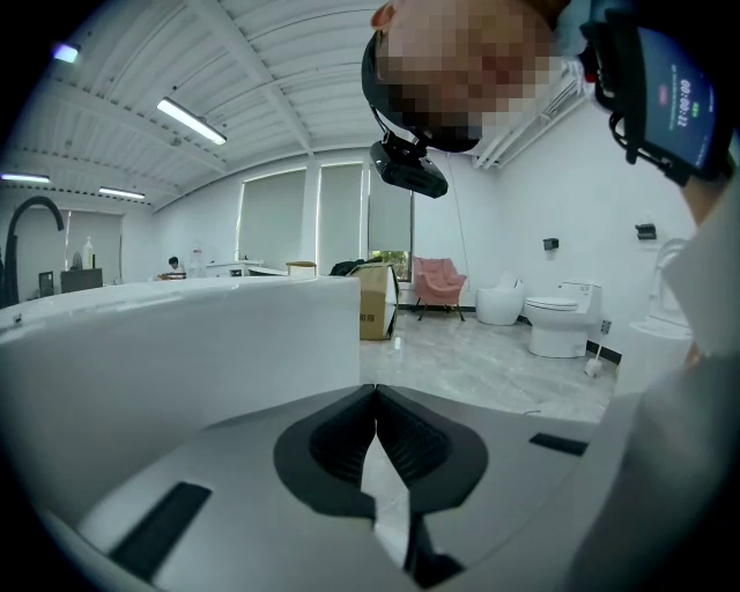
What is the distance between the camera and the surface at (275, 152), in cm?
Around 233.8 cm.

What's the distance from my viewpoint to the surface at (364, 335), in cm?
Depth: 144.5 cm.

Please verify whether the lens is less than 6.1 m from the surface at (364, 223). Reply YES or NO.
YES

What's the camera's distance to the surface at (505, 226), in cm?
It's 232.3 cm away.

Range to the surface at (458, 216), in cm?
249.0 cm.

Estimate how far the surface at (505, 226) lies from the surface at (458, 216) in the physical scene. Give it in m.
Roughly 0.826 m.

